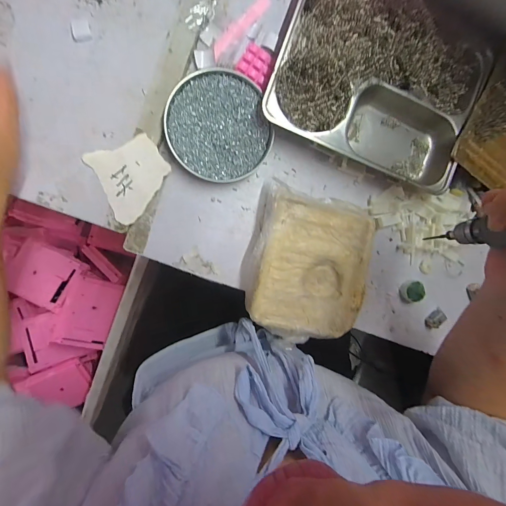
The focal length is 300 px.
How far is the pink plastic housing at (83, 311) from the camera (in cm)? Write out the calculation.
Edges: (96, 276), (71, 346)
Physical size ≈ 17.7 cm
Apparent size = √((96 − 71)² + (346 − 276)²) = 74 px
Distance from the camera = focal length × physical size / apparent size = 300 × 17.7 / 74 = 71.8 cm
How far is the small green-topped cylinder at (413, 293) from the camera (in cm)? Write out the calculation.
Edges: (398, 292), (425, 292)
Physical size ≈ 4.2 cm
Apparent size = 425 − 398 = 27 px
Distance from the camera = focal length × physical size / apparent size = 300 × 4.2 / 27 = 46.7 cm
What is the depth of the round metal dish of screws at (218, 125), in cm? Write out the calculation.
Edges: (218, 67), (218, 183)
Physical size ≈ 15.0 cm
Apparent size = 183 − 67 = 116 px
Distance from the camera = focal length × physical size / apparent size = 300 × 15.0 / 116 = 38.8 cm
